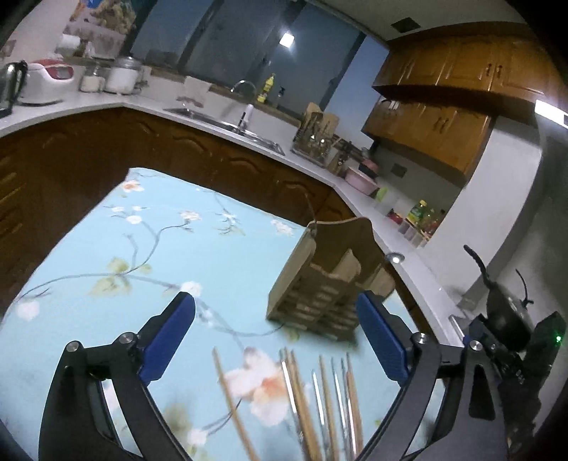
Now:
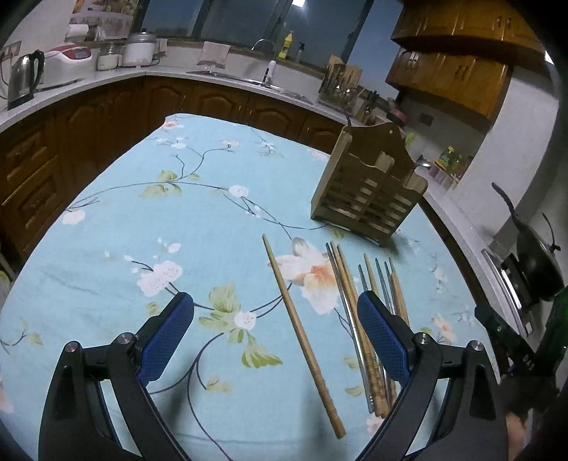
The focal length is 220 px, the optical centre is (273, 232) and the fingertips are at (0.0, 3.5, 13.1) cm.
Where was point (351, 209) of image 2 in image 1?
[309, 312]
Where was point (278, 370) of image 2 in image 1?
out of view
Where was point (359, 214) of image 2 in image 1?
[318, 316]
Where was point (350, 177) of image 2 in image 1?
[310, 286]
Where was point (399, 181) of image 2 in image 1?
[363, 286]
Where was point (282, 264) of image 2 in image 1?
[232, 380]
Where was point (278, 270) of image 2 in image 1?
[228, 387]
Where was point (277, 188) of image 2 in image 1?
[233, 283]
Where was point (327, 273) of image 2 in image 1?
[277, 385]
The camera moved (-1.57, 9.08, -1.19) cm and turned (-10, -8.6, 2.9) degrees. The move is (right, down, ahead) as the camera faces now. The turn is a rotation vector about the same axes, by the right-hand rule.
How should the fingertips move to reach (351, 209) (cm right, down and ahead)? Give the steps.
In image 1: (309, 312)
Lens distortion: too large to triangulate
Estimated depth ≈ 30.3 cm
Right of the camera ≈ 11.3 cm
Down from the camera ≈ -3.3 cm
From the fingertips = (right, down, depth) − fingertips = (11.3, -3.3, 30.3) − (0.0, 3.5, 13.1) = (11.3, -6.8, 17.2) cm
Would the fingertips close on that exact spot? no
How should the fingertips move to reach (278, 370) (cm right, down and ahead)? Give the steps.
In image 1: out of view, so can't triangulate
Estimated depth ≈ 15.1 cm
Right of the camera ≈ 0.4 cm
Down from the camera ≈ 11.1 cm
From the fingertips = (right, down, depth) − fingertips = (0.4, 11.1, 15.1) − (0.0, 3.5, 13.1) = (0.4, 7.6, 2.0) cm
Would the fingertips close on that exact spot? no
